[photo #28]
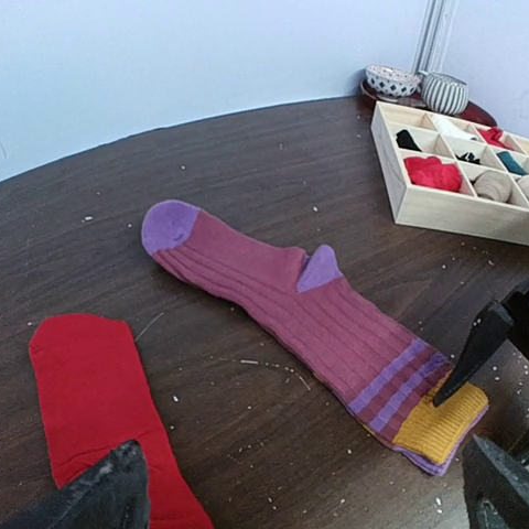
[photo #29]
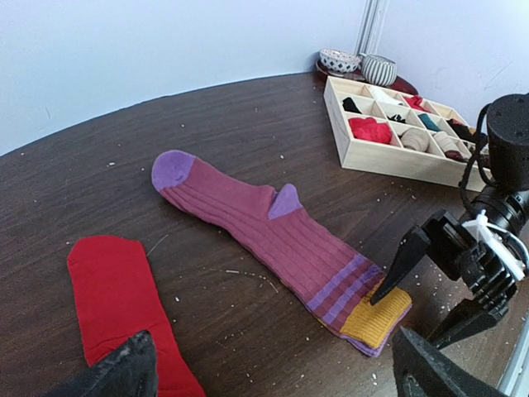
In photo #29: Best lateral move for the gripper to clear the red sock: right.
